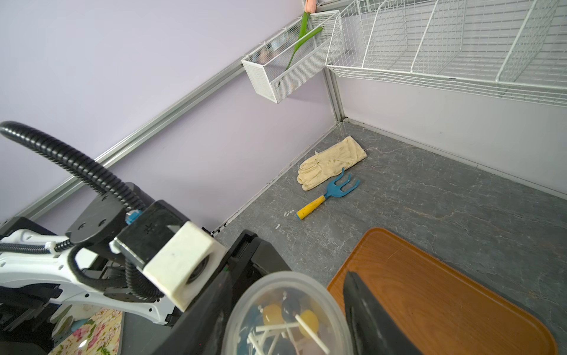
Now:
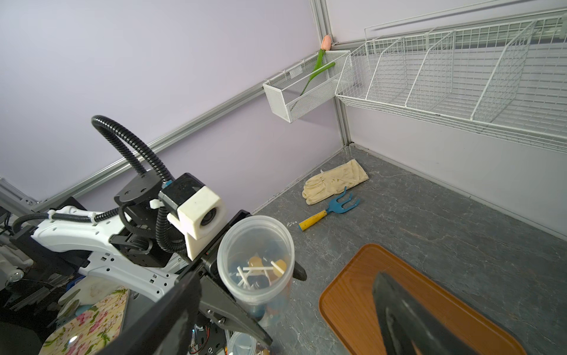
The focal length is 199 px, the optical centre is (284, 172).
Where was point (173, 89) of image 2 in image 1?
[135, 76]
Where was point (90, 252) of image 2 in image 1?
[58, 284]
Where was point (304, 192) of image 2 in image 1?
[299, 177]
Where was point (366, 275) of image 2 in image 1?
[373, 262]
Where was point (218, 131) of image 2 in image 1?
[197, 120]
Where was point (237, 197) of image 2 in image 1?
[226, 191]
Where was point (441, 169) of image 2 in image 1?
[445, 139]
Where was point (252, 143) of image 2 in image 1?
[238, 130]
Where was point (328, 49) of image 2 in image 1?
[313, 11]
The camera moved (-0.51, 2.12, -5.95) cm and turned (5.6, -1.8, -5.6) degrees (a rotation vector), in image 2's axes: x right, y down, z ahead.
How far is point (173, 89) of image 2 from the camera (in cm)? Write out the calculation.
Match in image 1: (135, 76)
Lens distortion: small, but non-square pixels can throw off triangulation
Depth ≈ 58.5 cm
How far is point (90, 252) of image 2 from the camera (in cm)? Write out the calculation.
Match in image 1: (58, 284)
Lens distortion: small, but non-square pixels can throw off triangulation
Depth ≈ 38.5 cm
